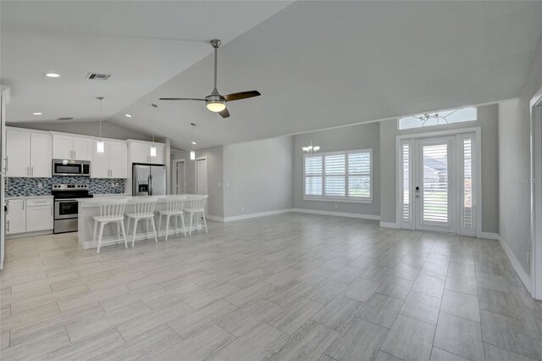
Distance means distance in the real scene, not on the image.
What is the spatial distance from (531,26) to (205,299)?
14.0 feet

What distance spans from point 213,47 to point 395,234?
5433mm

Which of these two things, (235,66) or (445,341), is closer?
(445,341)

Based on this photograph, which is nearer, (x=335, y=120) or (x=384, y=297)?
(x=384, y=297)

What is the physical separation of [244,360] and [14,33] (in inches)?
135

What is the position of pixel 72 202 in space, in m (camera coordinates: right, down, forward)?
(-5.02, 0.55, 6.32)

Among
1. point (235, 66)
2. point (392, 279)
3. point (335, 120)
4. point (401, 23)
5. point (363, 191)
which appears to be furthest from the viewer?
point (363, 191)

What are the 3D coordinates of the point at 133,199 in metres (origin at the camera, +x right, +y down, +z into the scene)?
(-2.95, 0.41, 5.36)

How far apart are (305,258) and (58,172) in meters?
6.45

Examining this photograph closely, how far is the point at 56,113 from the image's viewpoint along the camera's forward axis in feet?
18.4

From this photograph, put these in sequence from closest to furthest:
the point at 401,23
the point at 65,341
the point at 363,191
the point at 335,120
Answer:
the point at 65,341
the point at 401,23
the point at 335,120
the point at 363,191

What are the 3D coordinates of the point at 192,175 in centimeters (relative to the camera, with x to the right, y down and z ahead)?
(-295, -18, 943)

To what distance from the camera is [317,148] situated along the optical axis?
8766 millimetres

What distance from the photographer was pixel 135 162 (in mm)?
7711

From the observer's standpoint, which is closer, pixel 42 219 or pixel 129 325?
pixel 129 325

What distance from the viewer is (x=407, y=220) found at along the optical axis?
6387 millimetres

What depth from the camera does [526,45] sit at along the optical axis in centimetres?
262

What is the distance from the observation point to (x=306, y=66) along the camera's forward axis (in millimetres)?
3664

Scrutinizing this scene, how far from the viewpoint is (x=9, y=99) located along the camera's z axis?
389cm

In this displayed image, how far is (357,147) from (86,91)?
25.0 ft

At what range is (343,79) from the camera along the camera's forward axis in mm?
3814

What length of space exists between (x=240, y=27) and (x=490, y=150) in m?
5.76

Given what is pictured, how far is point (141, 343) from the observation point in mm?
2004
